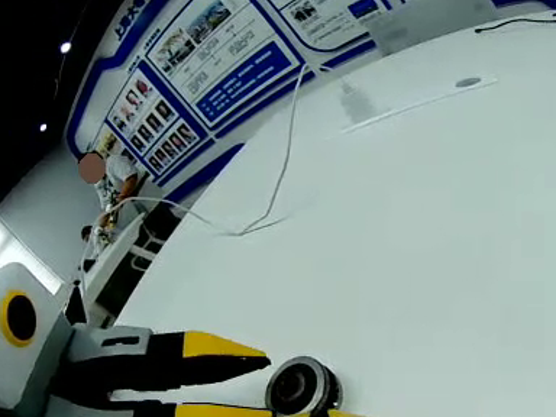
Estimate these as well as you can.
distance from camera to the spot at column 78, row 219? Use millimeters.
I'd say 3740 millimeters.
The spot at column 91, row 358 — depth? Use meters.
The spot at column 91, row 358 sits about 0.133 meters away.
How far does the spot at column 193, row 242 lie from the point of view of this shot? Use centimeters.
Estimated at 55.7 centimeters.
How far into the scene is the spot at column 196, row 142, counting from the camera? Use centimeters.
Its depth is about 302.5 centimeters.
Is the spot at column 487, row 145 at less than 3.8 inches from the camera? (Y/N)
N.
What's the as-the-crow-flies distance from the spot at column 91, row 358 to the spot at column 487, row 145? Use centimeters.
Roughly 33.5 centimeters.
